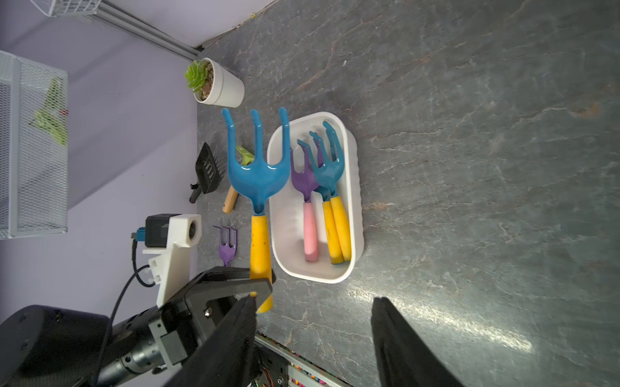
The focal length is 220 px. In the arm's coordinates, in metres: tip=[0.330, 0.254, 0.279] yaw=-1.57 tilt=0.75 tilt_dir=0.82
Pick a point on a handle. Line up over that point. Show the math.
Handle: at (330, 224)
Spot straight below the gripper: (416, 229)
Error right in the picture ≈ -0.132 m
Error up in the picture ≈ -0.001 m
Picture right, in the arm's axes = (cos(yaw), sin(yaw)) = (cos(-1.57), sin(-1.57)) = (0.001, -1.000)
Picture up, in the arm's axes = (-sin(yaw), cos(yaw)) = (1.000, 0.001)
Move = error right · picture right + error up · picture up = -0.132 · (0.001, -1.000) + (-0.001) · (1.000, 0.001) = (-0.001, 0.132) m
New position = tip + move = (0.330, 0.254) + (-0.001, 0.132) = (0.329, 0.386) m
Distance to move = √((-0.001)² + 0.132²) = 0.132 m
Lined up before moving (within 0.02 m)? 0.132 ≥ 0.02, so no
